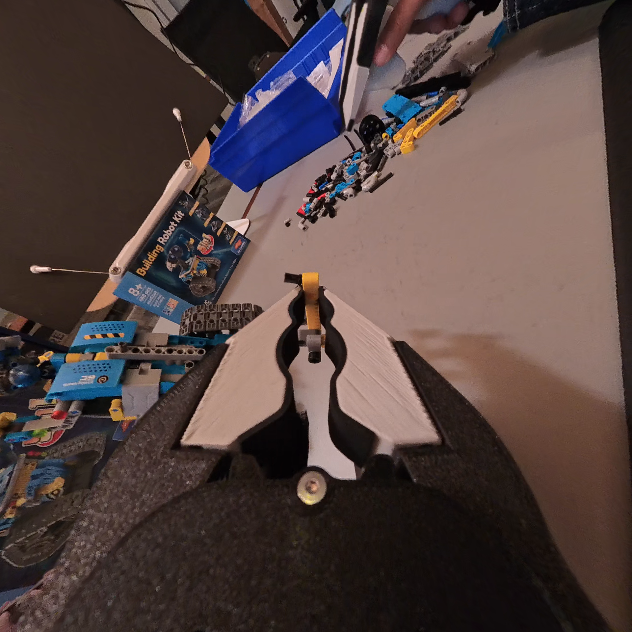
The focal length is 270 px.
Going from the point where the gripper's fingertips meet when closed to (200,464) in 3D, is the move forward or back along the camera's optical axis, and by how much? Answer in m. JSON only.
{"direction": "back", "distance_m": 0.094}

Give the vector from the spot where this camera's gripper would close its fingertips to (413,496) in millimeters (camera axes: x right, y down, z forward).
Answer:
(19, 49, -102)

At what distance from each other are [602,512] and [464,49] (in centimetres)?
46.9

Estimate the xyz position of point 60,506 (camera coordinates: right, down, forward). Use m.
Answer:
(-0.319, 0.238, 0.331)

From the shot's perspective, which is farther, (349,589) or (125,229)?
(125,229)

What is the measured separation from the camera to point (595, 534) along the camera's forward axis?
113 millimetres

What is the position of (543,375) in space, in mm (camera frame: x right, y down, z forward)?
(126, 33, 147)

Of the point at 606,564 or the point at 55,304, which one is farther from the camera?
the point at 55,304

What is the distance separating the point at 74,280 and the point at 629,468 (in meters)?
0.538

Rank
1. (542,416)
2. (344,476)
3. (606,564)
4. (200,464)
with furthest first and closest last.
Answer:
(344,476) → (542,416) → (606,564) → (200,464)

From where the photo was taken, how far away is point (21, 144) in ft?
1.114

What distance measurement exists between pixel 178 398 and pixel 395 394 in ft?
0.200

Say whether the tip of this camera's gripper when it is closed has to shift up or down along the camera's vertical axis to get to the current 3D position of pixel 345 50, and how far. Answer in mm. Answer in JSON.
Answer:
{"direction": "up", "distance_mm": 286}

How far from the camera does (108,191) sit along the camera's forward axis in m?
0.375

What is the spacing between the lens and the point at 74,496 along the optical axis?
0.342 meters

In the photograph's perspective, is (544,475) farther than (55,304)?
No

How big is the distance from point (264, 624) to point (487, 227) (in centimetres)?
25.0

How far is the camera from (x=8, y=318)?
1556mm

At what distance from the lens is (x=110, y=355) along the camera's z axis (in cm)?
20.4

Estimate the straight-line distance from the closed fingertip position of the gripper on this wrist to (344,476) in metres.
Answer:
0.136

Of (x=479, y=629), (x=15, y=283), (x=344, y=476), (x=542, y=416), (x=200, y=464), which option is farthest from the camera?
(x=15, y=283)

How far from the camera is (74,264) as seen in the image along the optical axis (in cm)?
36.0

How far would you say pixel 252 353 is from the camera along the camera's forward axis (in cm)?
8.9

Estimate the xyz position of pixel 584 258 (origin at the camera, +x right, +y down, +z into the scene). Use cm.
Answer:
(16.2, -3.5, 16.0)

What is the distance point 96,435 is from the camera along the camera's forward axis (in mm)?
364

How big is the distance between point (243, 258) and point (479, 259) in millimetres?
368
